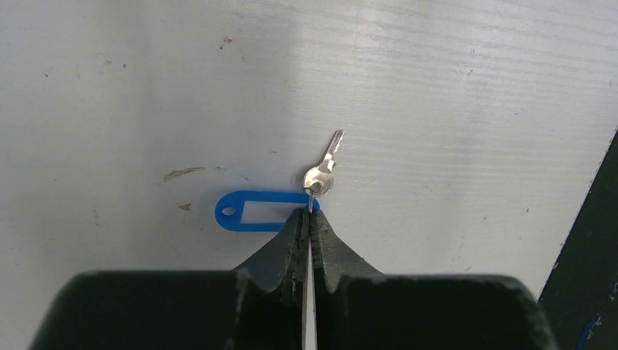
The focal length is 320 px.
Question: Is the surface at 315,58 further away from the camera than the surface at 566,82? Answer yes or no.
Answer: No

Question: Compared with the surface at 24,87, is the surface at 542,40 farther from the camera? Answer yes or no.
Answer: Yes

Question: Now find how far the surface at 370,130 is from the surface at 24,87. [cm] Use a full sentence.
Answer: Measured in 3D, the distance from the surface at 24,87 to the surface at 370,130 is 13.5 cm.

Question: What depth does the camera see the surface at 370,130 at, in cm? Use a full sentence.
Answer: The camera's distance to the surface at 370,130 comes out to 14.7 cm.

Question: How far is the surface at 298,108 from the surface at 193,111, in cm? Use a full sentence.
Answer: From the surface at 298,108 to the surface at 193,111 it is 4.3 cm.

Question: depth from camera for the surface at 193,111
[cm] Use a full sentence.
Answer: The z-distance from the camera to the surface at 193,111 is 12.8 cm.

Question: How far from the surface at 542,40 is the surface at 315,58, in cm? Use a full sentence.
Answer: Measured point to point, the surface at 315,58 and the surface at 542,40 are 11.0 cm apart.

Question: Find the distance between the surface at 298,108 and the camera. [cm] Use a full sentence.
Answer: The estimated depth of the surface at 298,108 from the camera is 13.6 cm.

